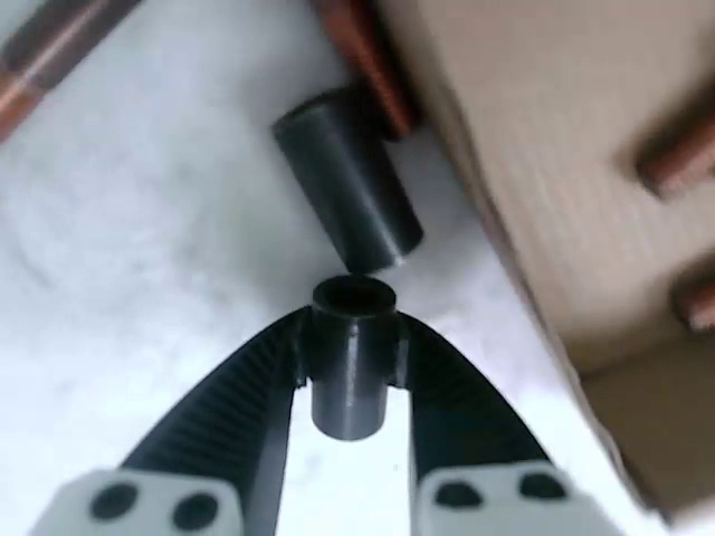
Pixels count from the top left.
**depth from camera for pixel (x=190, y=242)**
11.7 centimeters.

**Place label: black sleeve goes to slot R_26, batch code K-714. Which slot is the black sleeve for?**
The black sleeve goes to slot R_26.

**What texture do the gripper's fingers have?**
The gripper's fingers have a ridged texture.

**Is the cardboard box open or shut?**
The cardboard box is open.

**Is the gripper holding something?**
Yes, the gripper is holding a short black tube.

